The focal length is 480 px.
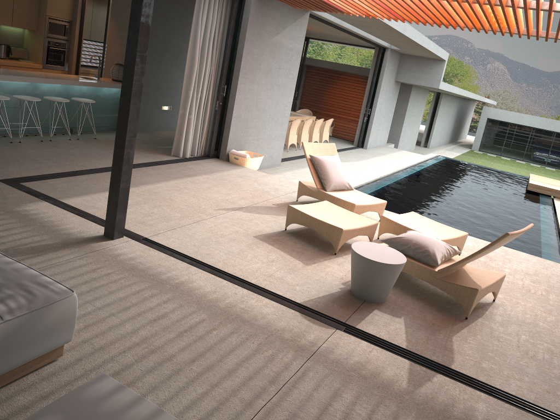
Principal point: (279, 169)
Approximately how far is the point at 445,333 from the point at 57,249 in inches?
123

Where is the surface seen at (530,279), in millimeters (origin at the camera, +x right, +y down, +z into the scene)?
(2783, 1227, 5375)

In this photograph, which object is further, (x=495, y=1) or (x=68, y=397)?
(x=495, y=1)

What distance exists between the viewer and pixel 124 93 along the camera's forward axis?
4017mm

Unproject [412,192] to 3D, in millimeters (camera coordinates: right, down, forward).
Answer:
(2850, 501, 10385)

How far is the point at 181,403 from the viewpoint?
8.04ft

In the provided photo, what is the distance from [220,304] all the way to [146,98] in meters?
6.75

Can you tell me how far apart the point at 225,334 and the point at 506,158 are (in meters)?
29.6

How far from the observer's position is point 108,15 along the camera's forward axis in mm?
10183

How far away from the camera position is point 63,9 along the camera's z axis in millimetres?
9642

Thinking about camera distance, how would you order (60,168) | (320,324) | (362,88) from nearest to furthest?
(320,324), (60,168), (362,88)

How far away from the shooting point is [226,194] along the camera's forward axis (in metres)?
6.42

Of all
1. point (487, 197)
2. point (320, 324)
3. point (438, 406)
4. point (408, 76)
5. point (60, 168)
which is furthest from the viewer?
point (408, 76)

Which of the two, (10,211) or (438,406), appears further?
(10,211)

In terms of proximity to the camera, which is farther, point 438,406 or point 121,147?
point 121,147

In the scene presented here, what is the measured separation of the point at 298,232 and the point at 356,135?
10.8 m

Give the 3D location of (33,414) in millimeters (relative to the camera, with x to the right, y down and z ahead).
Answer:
(-965, 958, 1892)

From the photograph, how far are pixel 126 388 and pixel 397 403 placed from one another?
1.55 meters

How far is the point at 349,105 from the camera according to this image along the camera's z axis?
67.6ft

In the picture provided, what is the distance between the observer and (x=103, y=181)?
5.95 metres

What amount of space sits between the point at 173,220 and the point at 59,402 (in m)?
3.13

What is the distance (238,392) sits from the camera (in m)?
2.62

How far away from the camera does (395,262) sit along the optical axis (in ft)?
13.0
